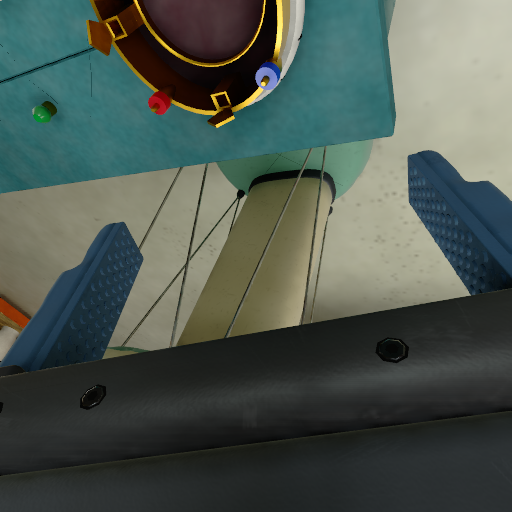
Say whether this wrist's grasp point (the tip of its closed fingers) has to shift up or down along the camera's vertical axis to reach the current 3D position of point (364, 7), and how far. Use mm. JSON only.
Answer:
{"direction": "up", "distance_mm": 186}

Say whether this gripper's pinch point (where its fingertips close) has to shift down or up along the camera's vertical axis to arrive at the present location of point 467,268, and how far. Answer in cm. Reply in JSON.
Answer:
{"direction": "down", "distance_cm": 2.1}

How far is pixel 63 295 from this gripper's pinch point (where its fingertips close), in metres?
0.077

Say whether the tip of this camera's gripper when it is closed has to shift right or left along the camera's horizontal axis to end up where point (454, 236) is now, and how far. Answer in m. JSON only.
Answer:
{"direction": "right", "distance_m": 0.052}

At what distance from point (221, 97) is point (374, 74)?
0.477 ft

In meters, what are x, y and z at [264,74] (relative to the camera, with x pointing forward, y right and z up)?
(0.315, 0.007, 0.150)

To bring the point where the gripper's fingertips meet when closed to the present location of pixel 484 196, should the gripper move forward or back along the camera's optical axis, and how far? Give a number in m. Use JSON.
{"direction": "back", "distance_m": 0.048}

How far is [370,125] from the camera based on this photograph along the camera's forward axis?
1.269 ft

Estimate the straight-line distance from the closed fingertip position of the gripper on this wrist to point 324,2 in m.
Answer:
0.261

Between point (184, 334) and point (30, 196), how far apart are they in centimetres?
177.2

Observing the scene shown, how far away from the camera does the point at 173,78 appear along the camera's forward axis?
1.297 feet

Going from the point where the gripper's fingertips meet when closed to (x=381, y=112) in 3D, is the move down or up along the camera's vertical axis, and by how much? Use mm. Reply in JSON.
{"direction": "up", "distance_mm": 123}

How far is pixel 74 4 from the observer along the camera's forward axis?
1.259 ft

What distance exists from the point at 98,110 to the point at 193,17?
190 millimetres

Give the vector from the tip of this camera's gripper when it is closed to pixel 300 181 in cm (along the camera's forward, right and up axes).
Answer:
(101.7, 13.3, 21.1)

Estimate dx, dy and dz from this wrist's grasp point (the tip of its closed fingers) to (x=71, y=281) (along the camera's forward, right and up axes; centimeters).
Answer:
(-2.8, -6.3, -2.6)

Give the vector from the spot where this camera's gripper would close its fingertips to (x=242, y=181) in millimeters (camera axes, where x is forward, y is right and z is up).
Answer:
(1159, -49, 238)

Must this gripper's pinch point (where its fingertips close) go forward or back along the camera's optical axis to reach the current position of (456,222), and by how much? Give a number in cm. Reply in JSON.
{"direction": "back", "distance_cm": 4.9}

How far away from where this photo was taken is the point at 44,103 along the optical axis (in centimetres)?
48.8

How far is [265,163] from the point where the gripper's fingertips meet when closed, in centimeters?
110.8
